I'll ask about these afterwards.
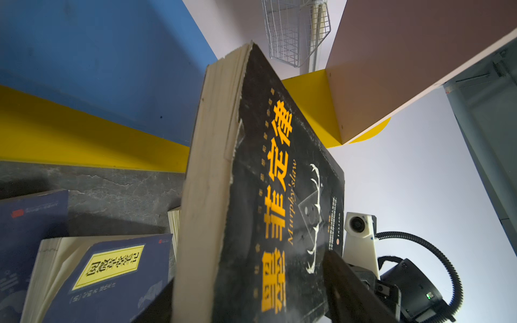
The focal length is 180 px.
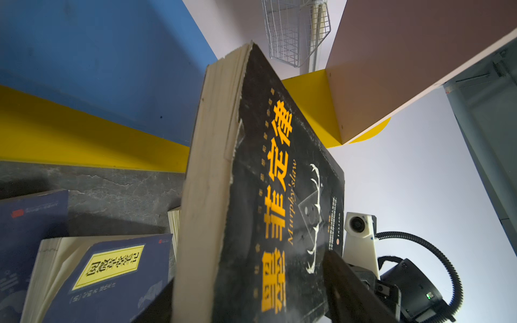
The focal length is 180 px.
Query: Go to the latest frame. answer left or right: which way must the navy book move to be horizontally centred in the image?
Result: Right.
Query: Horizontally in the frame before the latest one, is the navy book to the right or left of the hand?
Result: Left.
